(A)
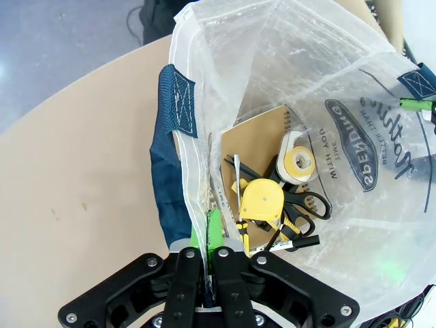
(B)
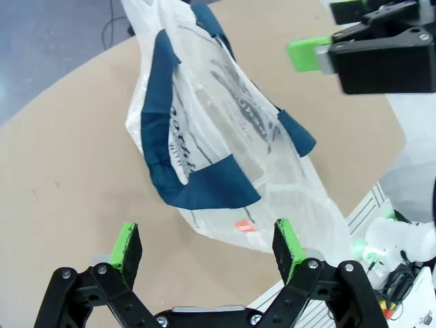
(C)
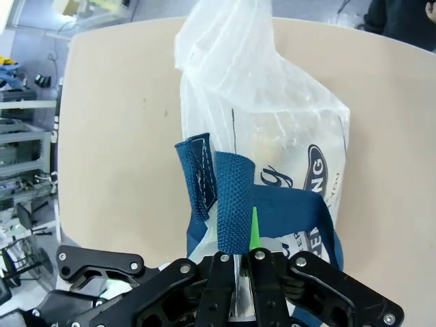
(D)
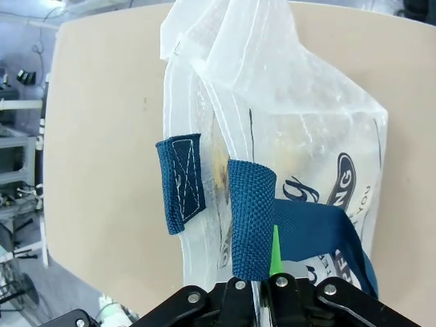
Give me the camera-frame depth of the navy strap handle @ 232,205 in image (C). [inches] 4.3
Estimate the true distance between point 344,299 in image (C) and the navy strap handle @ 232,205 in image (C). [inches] 2.4
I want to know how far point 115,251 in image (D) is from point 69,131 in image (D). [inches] 10.7
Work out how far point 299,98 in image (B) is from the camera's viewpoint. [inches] 20.2
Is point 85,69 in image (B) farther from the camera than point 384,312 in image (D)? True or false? true
